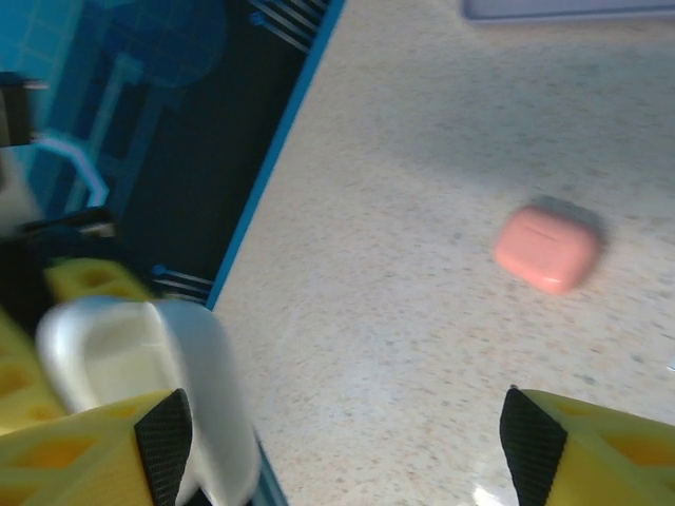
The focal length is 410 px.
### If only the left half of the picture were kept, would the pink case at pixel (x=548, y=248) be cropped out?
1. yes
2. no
1.

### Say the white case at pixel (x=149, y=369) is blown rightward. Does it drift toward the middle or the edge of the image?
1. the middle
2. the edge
1.

